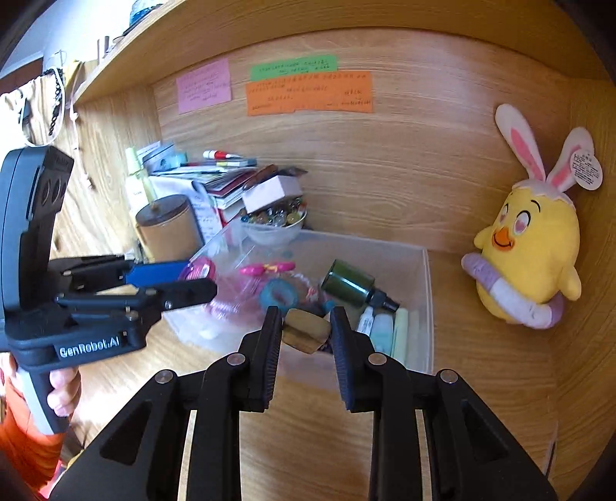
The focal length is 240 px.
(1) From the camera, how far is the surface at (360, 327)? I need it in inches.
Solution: 9.3 in
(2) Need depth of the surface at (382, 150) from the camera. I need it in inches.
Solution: 12.1 in
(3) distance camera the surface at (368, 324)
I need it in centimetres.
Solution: 24.1 cm
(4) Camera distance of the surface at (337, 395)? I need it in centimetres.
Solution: 19.6 cm
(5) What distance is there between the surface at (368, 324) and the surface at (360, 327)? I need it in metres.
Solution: 0.010 m
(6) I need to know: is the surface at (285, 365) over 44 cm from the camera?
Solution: no
